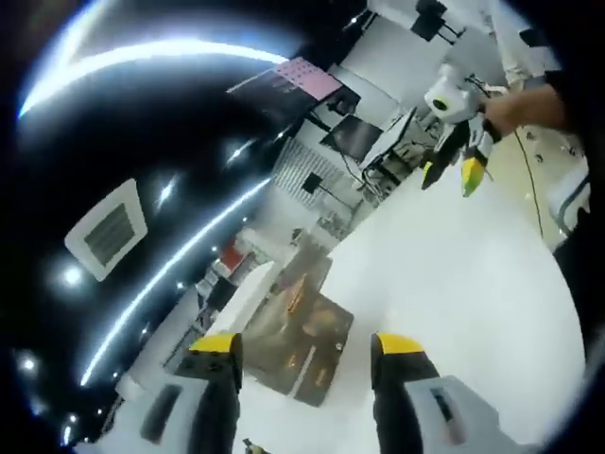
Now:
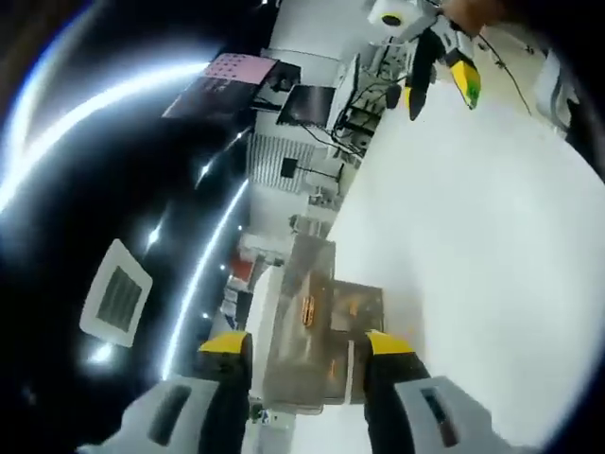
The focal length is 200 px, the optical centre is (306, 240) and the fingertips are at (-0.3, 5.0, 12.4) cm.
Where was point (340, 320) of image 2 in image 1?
[311, 326]
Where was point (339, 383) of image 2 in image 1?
[292, 377]
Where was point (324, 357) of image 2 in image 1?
[291, 349]
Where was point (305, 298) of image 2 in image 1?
[295, 292]
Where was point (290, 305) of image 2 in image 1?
[279, 296]
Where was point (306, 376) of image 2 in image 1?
[269, 357]
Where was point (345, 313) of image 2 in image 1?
[317, 323]
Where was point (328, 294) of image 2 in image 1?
[311, 301]
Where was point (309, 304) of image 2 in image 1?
[297, 297]
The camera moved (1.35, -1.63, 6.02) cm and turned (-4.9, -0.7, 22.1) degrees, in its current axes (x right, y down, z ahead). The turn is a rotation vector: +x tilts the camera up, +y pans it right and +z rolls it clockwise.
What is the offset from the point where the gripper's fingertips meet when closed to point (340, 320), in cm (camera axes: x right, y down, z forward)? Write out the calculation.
Match in image 1: (311, 326)
Lens distortion: small
With the camera's turn undone = (311, 326) rotated by (4.9, 0.7, -22.1) degrees = (341, 299)
Disparity in y = 299 − 320 = -21 px
Pixels from centre = 299 − 240 = 59 px
Depth = (focal length × move down − pixels from centre × move ahead) / disparity = (200 × (-1.63) − 59 × 6.02) / (-21) = (-326 − 355.18) / (-21) = -681.18 / (-21) = 32.4 cm
Right of the camera ≈ 6.0 cm
Down from the camera ≈ 13.9 cm
Offset = (right, down, depth) − fingertips = (6.0, 13.9, 32.4) − (-0.3, 5.0, 12.4) = (6.3, 8.9, 20.0) cm
Is that point where the fingertips would close? no
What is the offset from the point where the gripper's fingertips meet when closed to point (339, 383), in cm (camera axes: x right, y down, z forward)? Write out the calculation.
Match in image 1: (292, 377)
Lens distortion: too large to triangulate
Estimated depth ≈ 24.8 cm
Right of the camera ≈ 5.2 cm
Down from the camera ≈ 22.2 cm
Offset = (right, down, depth) − fingertips = (5.2, 22.2, 24.8) − (-0.3, 5.0, 12.4) = (5.5, 17.2, 12.4) cm
Is that point where the fingertips would close? no
